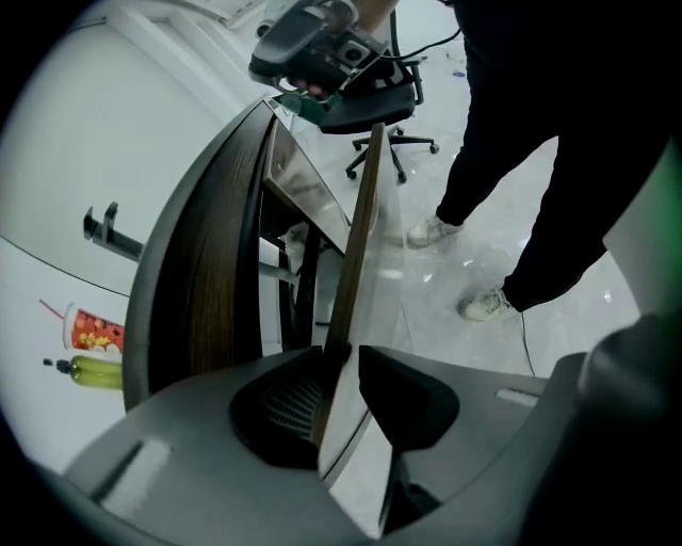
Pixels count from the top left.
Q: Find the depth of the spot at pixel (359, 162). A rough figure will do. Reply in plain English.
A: The spot at pixel (359, 162) lies at roughly 1.01 m from the camera.
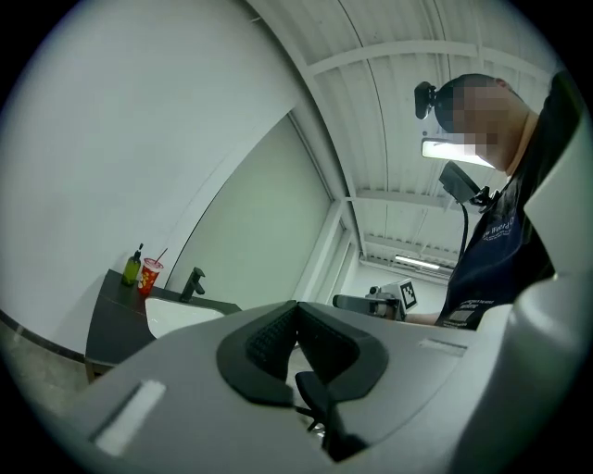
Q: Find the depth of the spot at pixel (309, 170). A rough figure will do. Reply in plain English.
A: The spot at pixel (309, 170) lies at roughly 1.64 m from the camera.
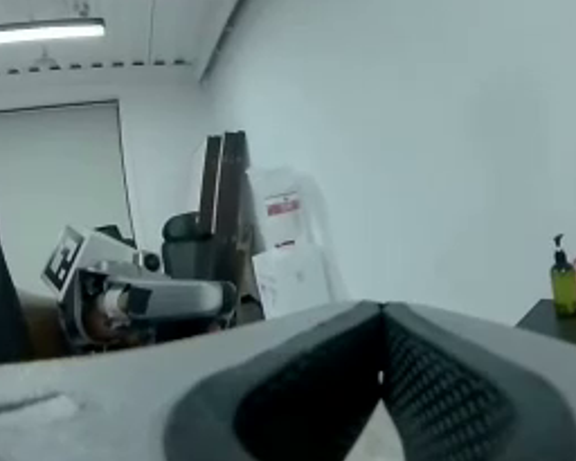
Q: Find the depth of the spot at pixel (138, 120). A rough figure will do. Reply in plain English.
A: The spot at pixel (138, 120) lies at roughly 3.62 m from the camera.
